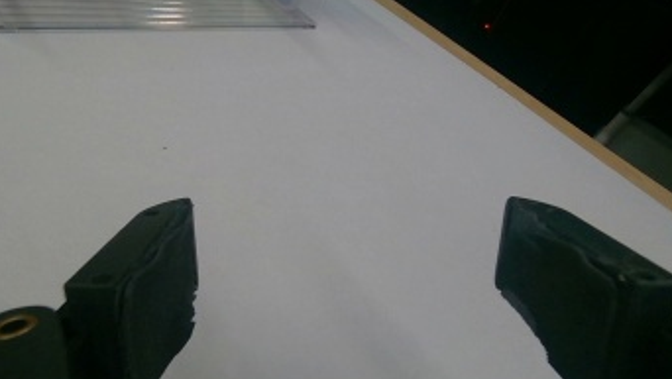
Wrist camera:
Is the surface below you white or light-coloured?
Yes, it is.
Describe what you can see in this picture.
Two dark gripper fingers are spread over a mostly bare, pale tabletop with a light brown edge, and part of a clear, ribbed plastic object shows at the top left.
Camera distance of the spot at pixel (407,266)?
I'd say 21.5 cm.
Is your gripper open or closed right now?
Open
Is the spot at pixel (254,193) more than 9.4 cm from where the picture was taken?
yes
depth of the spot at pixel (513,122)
38.5 cm.
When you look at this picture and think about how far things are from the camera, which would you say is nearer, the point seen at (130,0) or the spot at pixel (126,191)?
I'd say the spot at pixel (126,191).
